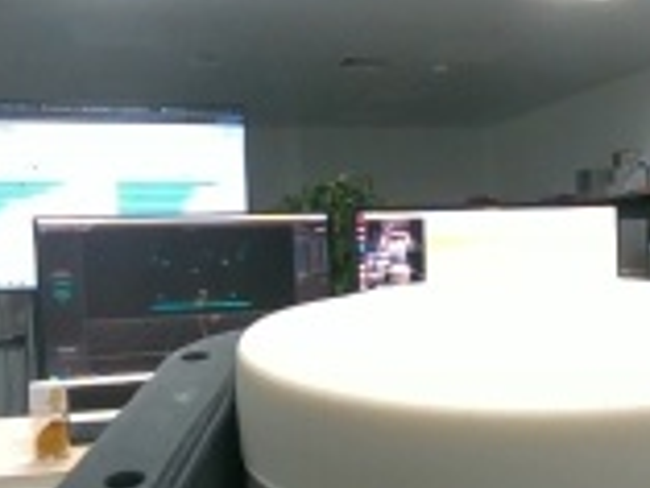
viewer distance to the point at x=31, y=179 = 12.7 ft
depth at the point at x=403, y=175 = 20.3 ft
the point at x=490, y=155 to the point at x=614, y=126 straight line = 3.7 ft
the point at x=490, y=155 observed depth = 20.9 ft
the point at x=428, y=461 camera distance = 0.2 ft
